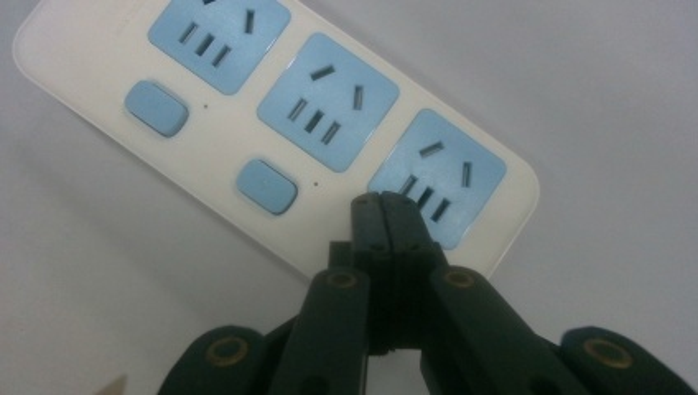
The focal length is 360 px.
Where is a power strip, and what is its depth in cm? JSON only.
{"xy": [246, 97], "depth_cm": 11.2}
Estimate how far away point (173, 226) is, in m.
0.138
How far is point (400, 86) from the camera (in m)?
0.114
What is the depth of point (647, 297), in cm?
14.5
